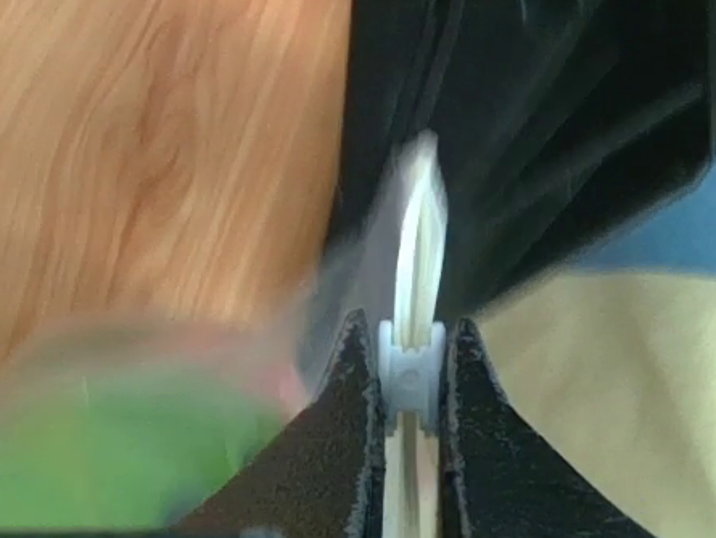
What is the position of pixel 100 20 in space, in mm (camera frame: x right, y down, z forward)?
(-94, -92, 386)

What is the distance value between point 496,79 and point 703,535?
0.167m

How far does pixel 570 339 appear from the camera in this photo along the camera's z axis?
11.57 inches

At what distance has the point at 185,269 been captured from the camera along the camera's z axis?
14.78 inches

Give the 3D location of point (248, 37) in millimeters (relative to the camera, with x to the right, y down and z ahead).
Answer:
(-42, -90, 407)

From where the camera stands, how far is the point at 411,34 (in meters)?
0.151

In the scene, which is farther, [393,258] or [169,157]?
[169,157]

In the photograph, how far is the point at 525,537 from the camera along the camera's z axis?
0.078 meters

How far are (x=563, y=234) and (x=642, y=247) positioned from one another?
114mm

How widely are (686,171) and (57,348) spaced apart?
0.773 ft

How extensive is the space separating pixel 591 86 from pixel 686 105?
0.66 inches

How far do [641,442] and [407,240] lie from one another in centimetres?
14.6

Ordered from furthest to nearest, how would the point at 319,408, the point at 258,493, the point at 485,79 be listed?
the point at 485,79 → the point at 319,408 → the point at 258,493

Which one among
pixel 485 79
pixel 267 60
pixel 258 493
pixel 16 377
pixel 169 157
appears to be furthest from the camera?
pixel 267 60

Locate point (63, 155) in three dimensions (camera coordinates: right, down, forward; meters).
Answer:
(-0.102, -0.040, 0.369)

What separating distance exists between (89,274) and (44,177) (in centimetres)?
3.7

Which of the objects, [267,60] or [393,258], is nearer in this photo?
[393,258]

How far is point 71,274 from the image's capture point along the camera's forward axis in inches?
14.17

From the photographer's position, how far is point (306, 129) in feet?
1.336

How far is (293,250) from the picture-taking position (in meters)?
0.392

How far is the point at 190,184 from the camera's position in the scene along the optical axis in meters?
0.384

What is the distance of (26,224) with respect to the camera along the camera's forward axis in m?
0.358
